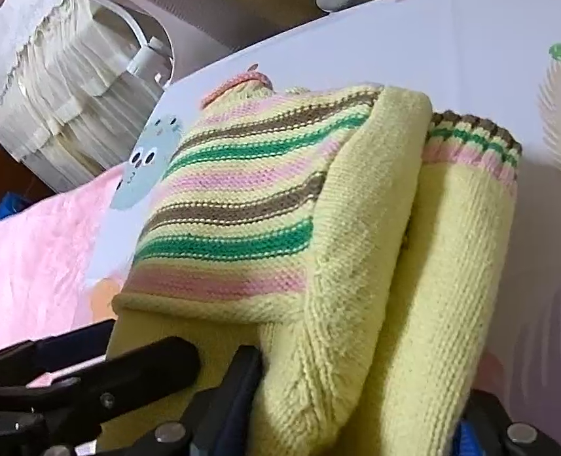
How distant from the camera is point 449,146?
0.125 m

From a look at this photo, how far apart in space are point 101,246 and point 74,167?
165.8 cm

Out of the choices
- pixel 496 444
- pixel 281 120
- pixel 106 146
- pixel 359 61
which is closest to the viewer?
pixel 496 444

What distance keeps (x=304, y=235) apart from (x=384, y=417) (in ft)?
0.184

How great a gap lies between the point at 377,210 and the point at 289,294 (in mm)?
34

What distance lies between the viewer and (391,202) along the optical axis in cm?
11.3

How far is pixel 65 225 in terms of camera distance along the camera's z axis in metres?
0.829

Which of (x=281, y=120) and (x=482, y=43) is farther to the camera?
(x=482, y=43)

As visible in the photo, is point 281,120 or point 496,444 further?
point 281,120

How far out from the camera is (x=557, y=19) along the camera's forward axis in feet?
0.613

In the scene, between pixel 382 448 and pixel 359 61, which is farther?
pixel 359 61

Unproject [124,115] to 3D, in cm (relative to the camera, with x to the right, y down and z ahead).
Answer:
(-58.8, -41.6, 137.2)

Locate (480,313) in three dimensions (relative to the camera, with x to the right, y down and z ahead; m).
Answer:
(0.052, 0.022, 0.095)

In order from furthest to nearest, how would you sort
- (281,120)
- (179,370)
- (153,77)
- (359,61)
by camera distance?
(153,77) → (359,61) → (281,120) → (179,370)

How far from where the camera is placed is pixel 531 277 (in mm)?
137

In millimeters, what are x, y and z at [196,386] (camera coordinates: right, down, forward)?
(-30, 53, 127)

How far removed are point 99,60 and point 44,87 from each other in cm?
39.6

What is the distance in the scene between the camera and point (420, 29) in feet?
0.829

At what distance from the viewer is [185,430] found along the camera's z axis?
79mm

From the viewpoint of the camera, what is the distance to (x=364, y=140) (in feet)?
0.409

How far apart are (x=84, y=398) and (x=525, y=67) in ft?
0.843

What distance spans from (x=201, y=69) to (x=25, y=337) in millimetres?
712

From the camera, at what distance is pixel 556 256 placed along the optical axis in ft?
0.442
